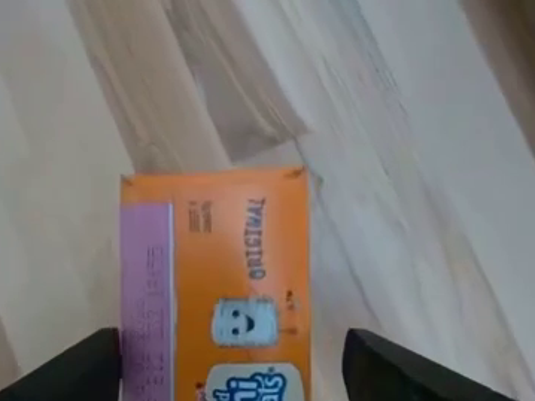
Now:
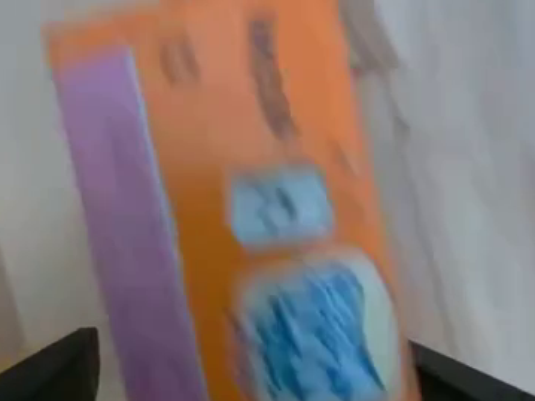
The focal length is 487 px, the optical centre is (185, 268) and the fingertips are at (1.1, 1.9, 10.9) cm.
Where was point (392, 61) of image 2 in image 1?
[300, 129]
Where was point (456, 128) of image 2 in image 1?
[362, 174]
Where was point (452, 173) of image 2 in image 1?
[364, 208]
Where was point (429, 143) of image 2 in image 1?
[341, 186]
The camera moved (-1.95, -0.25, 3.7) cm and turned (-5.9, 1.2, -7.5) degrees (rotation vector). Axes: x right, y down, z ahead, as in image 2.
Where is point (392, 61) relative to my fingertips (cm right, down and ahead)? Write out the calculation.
Match in image 1: (300, 129)
Lens distortion: small
Without the rotation = (300, 129) rotated by (5.9, -1.2, 7.5) degrees = (314, 90)
Parallax in x = 314 − 392 = -78 px
Pixels from centre = 314 − 185 = 129 px
Depth = (focal length × move right − pixels from centre × move ahead) / parallax = (487 × (-1.95) − 129 × 3.7) / (-78) = (-949.65 − 477.3) / (-78) = -1426.95 / (-78) = 18.3 cm
Right of the camera = (x − centre x) × depth / focal length = (392 − 185) × 18.3 / 487 = 7.8 cm
Down from the camera = (y − centre y) × depth / focal length = (61 − 268) × 18.3 / 487 = -7.8 cm
Offset = (right, down, depth) − fingertips = (7.8, -7.8, 18.3) − (1.1, 1.9, 10.9) = (6.7, -9.7, 7.4) cm
Is that point where the fingertips would close? no
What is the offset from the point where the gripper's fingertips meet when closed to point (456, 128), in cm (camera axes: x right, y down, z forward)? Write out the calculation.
Match in image 1: (362, 174)
Lens distortion: small
Without the rotation = (362, 174) rotated by (5.9, -1.2, 7.5) degrees = (369, 146)
Parallax in x = 369 − 456 = -87 px
Pixels from centre = 369 − 185 = 184 px
Depth = (focal length × move right − pixels from centre × move ahead) / parallax = (487 × (-1.95) − 184 × 3.7) / (-87) = (-949.65 − 680.8) / (-87) = -1630.45 / (-87) = 18.7 cm
Right of the camera = (x − centre x) × depth / focal length = (456 − 185) × 18.7 / 487 = 10.4 cm
Down from the camera = (y − centre y) × depth / focal length = (128 − 268) × 18.7 / 487 = -5.4 cm
Offset = (right, down, depth) − fingertips = (10.4, -5.4, 18.7) − (1.1, 1.9, 10.9) = (9.3, -7.3, 7.8) cm
Is that point where the fingertips would close? no
